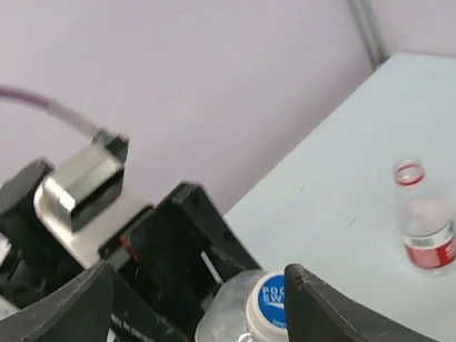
the bottle @ column 426, row 227 distance along gripper axis = 9.0 in
left/right shift for the bottle @ column 426, row 227 = 10.3 in right
the white cap lateral side = Right
